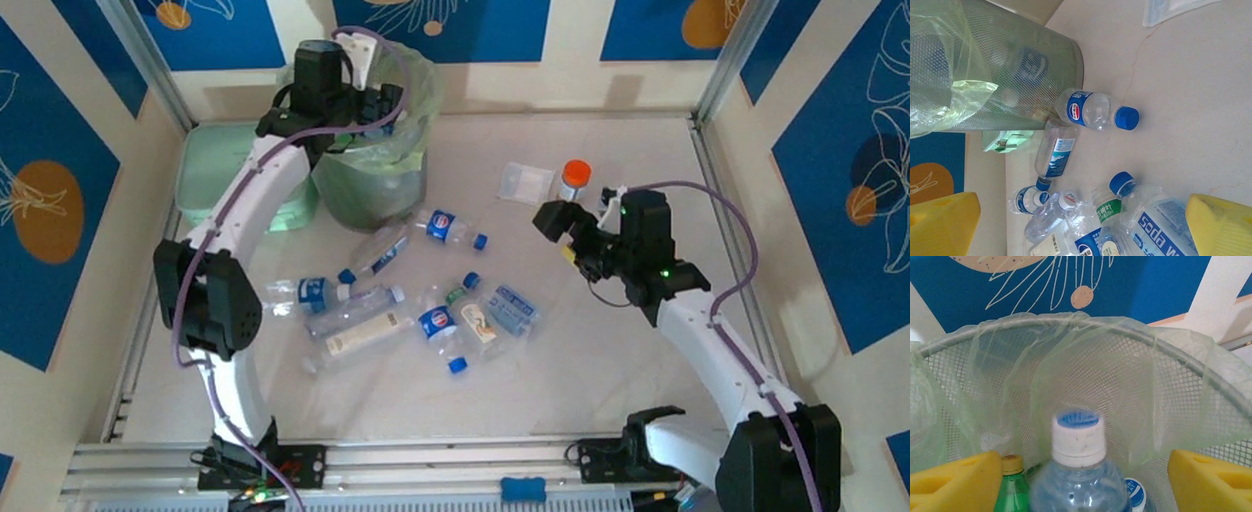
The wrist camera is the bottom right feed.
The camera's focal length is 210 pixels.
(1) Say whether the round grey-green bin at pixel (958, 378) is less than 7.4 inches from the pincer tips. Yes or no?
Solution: yes
